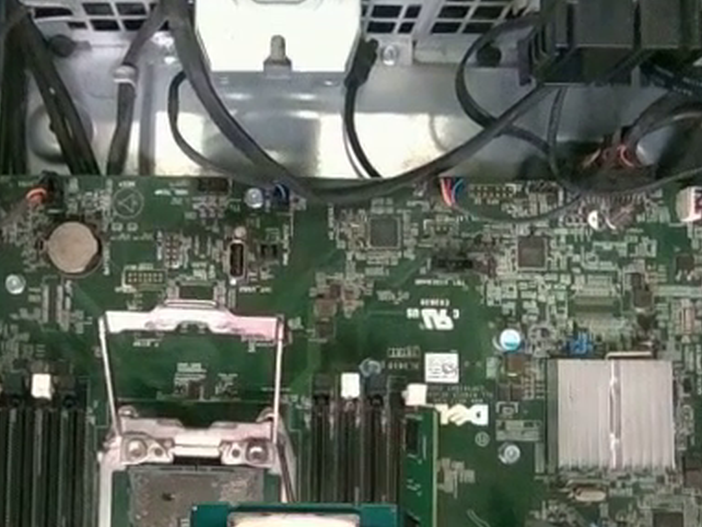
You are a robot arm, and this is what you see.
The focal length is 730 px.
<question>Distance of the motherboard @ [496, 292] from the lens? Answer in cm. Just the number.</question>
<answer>30</answer>
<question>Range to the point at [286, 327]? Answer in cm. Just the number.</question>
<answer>29</answer>
